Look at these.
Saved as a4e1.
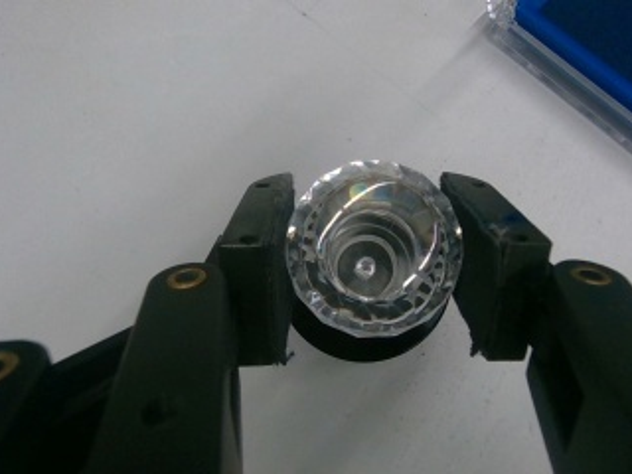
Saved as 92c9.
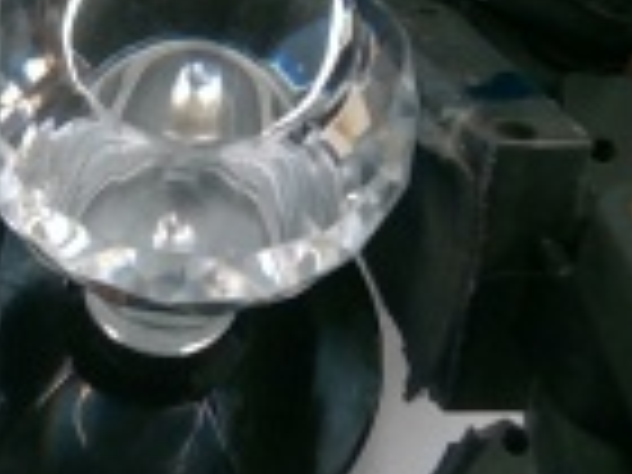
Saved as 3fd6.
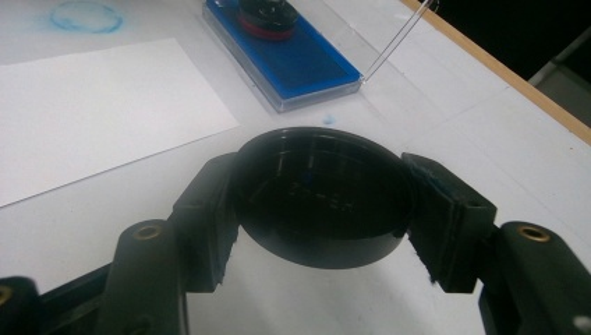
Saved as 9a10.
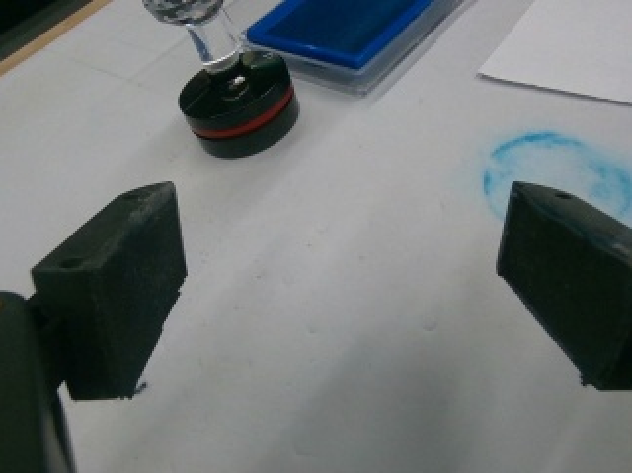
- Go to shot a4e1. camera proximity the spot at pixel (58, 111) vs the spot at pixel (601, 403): The spot at pixel (601, 403).
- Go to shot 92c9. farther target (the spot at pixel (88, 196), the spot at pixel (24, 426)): The spot at pixel (24, 426).
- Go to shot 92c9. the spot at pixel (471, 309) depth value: 3 in.
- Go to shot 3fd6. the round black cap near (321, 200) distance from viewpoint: 3 in.
